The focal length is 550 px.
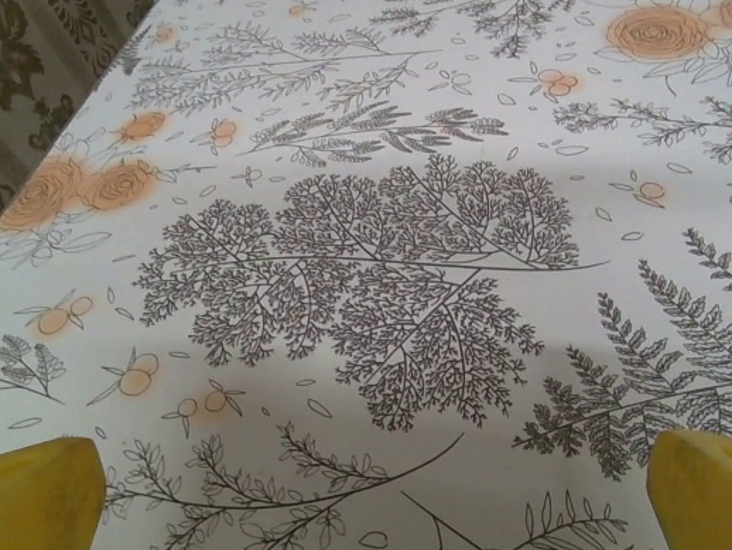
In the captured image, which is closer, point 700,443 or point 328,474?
point 700,443

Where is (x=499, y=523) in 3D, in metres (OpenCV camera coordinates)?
(0.033, 0.061, 0.137)

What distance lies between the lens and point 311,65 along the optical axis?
0.264m

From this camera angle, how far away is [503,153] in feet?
0.682

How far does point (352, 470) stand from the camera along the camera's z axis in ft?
0.495

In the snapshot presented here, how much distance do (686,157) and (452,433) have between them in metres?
0.129

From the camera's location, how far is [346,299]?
0.601 ft

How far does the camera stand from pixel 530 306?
0.555ft

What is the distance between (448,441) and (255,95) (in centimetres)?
18.5

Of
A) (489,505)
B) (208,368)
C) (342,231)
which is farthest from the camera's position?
(342,231)

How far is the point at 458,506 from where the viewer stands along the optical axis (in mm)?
141

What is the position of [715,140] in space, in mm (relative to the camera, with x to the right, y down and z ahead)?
(124, -48, 193)

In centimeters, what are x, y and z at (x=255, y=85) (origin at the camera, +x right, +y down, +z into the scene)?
(-5.4, -9.2, 26.3)

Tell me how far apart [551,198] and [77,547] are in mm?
167

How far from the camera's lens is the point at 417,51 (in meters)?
0.255

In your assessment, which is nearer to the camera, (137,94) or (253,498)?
(253,498)

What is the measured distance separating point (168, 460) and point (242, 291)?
5.9 cm

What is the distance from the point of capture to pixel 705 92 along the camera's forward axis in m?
0.207

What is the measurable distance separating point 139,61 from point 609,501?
300 mm

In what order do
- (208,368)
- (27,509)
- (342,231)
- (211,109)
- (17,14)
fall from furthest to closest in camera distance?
(17,14), (211,109), (342,231), (208,368), (27,509)

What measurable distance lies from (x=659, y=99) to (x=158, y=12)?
282 mm

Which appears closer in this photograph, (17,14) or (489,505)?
(489,505)

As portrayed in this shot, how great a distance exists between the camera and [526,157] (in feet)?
0.672
